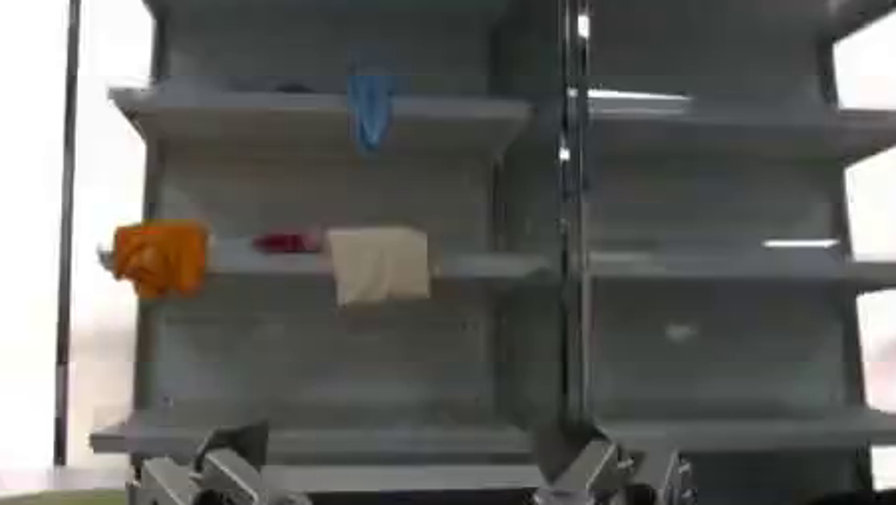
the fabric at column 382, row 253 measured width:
0.20 metres
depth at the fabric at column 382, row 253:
1.34 metres
